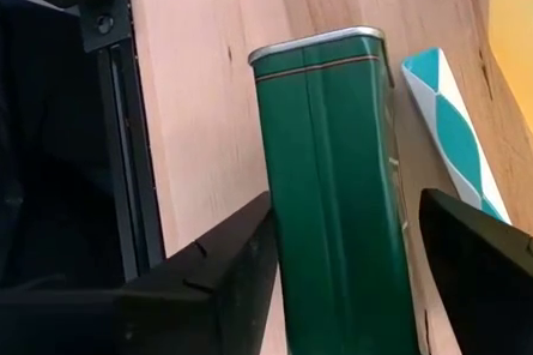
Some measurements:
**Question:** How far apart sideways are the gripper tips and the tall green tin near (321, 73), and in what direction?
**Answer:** 1.1 cm left

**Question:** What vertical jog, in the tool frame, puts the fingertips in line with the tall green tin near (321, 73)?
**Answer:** 4.1 cm up

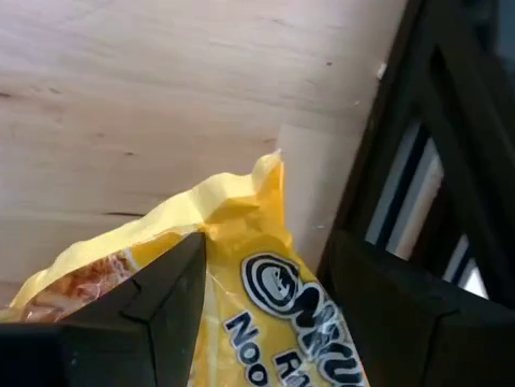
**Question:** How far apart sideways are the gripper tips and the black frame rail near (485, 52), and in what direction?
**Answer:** 6.4 cm right

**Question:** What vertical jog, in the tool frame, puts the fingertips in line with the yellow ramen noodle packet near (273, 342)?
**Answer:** 1.9 cm down

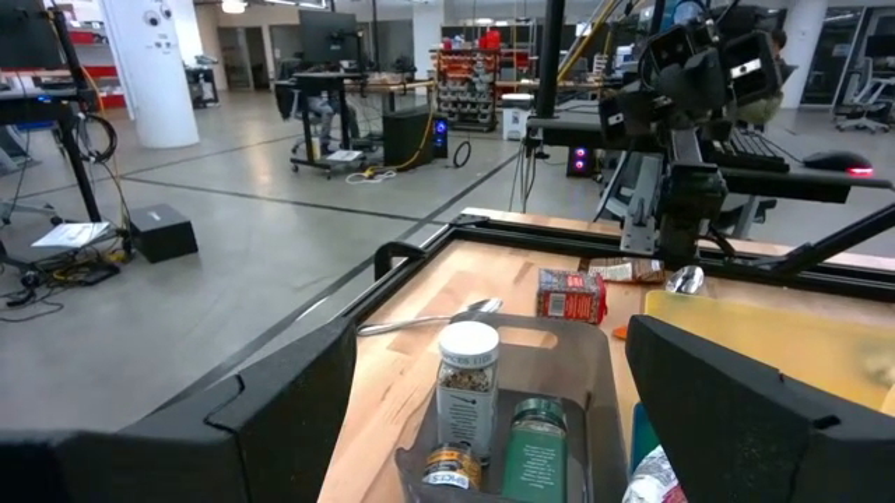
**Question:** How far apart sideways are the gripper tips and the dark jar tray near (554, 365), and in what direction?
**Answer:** 8.3 cm right

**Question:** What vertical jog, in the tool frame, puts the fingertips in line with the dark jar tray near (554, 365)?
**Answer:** 18.2 cm down

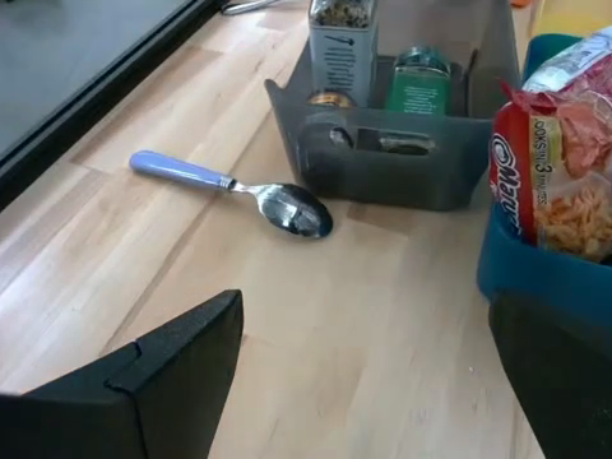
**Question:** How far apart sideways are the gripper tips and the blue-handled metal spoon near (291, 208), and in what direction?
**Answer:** 3.5 cm left

